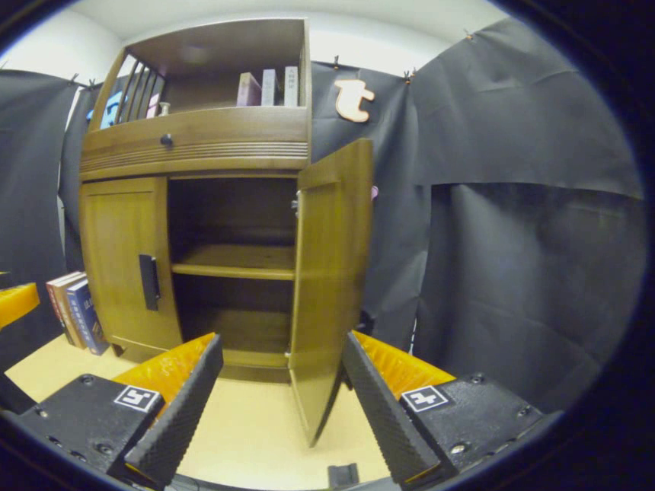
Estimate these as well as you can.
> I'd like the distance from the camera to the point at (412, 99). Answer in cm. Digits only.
102.0
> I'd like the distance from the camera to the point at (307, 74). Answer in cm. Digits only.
40.1
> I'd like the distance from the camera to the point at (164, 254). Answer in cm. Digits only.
42.0
